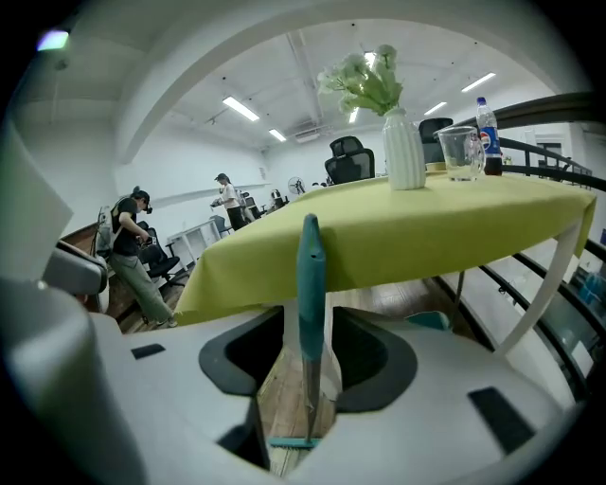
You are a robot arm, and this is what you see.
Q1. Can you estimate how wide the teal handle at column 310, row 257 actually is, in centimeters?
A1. That'd be about 1.7 centimeters.

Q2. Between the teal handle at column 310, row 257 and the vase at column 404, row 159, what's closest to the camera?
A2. The teal handle is the nearer one.

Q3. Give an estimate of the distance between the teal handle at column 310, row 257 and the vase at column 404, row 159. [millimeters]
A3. Around 207 millimeters, point to point.

